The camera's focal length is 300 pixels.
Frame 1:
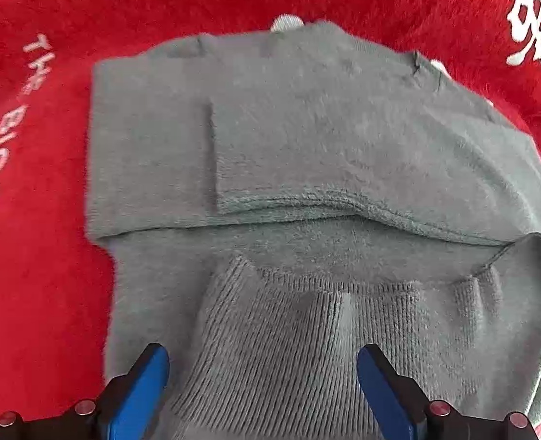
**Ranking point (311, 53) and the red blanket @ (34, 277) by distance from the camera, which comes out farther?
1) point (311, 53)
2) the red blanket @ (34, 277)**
1) point (311, 53)

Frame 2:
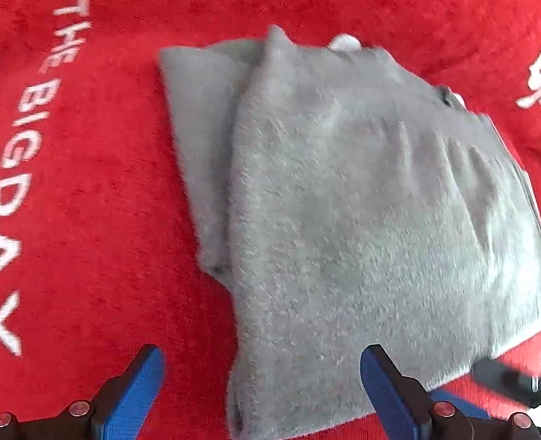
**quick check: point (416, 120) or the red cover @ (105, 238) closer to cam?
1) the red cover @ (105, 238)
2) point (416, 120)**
1) the red cover @ (105, 238)

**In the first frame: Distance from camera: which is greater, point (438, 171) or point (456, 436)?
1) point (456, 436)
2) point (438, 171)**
2) point (438, 171)

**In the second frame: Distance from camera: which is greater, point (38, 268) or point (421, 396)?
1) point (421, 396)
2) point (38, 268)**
2) point (38, 268)

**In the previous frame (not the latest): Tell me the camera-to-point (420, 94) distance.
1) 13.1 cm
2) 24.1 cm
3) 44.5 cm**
2) 24.1 cm

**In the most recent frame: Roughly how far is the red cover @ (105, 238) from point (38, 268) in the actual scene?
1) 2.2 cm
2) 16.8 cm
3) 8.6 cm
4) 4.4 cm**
4) 4.4 cm

